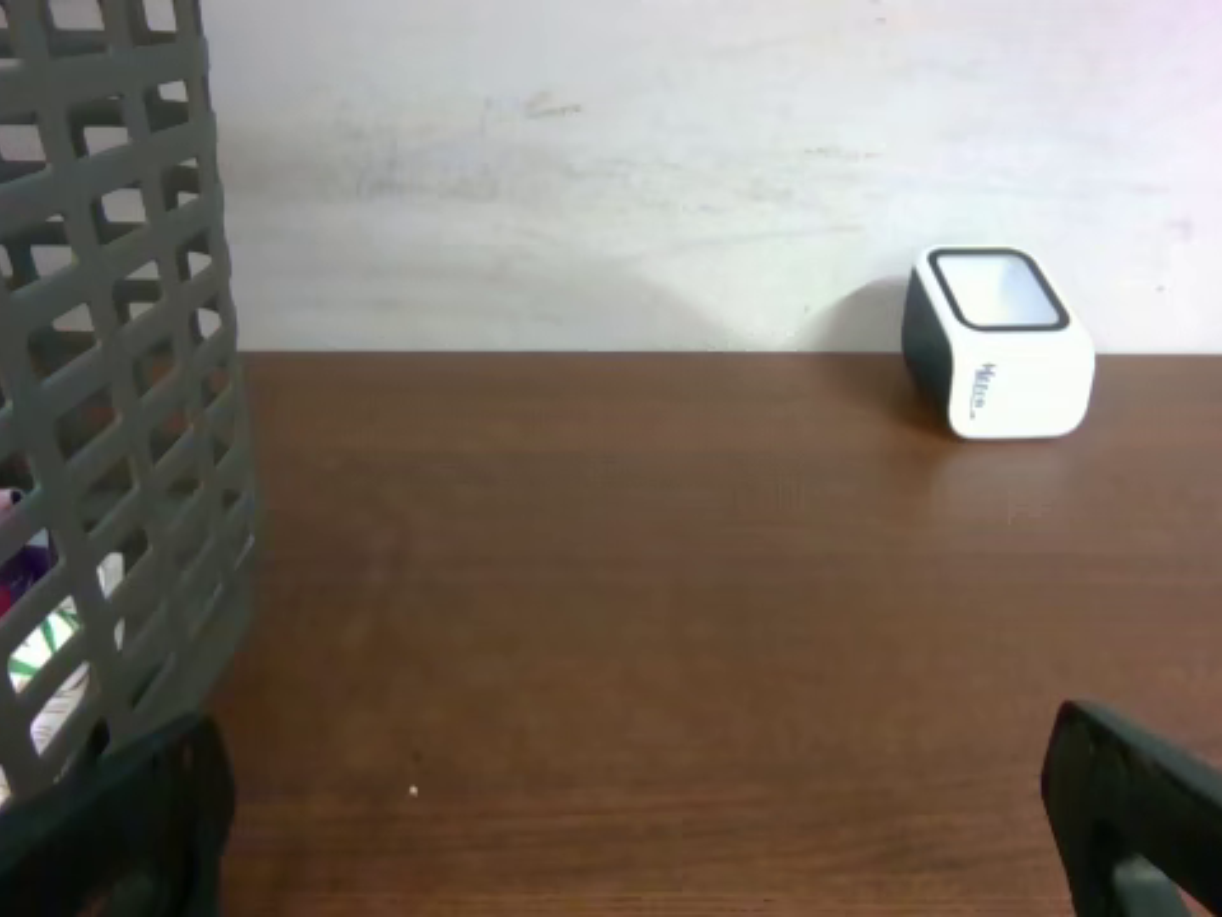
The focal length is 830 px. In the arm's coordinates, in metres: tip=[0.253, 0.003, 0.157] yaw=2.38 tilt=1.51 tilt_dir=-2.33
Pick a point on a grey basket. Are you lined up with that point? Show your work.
Grey basket: pixel (34, 368)
Where the gripper would land if lowered straight down: below the image
Gap right in the image: about -0.148 m
Gap up in the image: about 0.117 m
Image right, in the arm's axes = (cos(yaw), sin(yaw)) = (cos(2.38), sin(2.38)) = (-0.724, 0.690)
Image up, in the arm's axes = (-sin(yaw), cos(yaw)) = (-0.690, -0.724)
Move = gap right * image right + gap up * image up = -0.148 * (-0.724, 0.690) + 0.117 * (-0.690, -0.724) = (0.026, -0.187) m
New position = tip + move = (0.253, 0.003) + (0.026, -0.187) = (0.279, -0.184) m
Length of the move = sqrt(0.026^2 + (-0.187)^2) = 0.189 m
Lined up (within 0.02 m)? 0.189 >= 0.02, so no
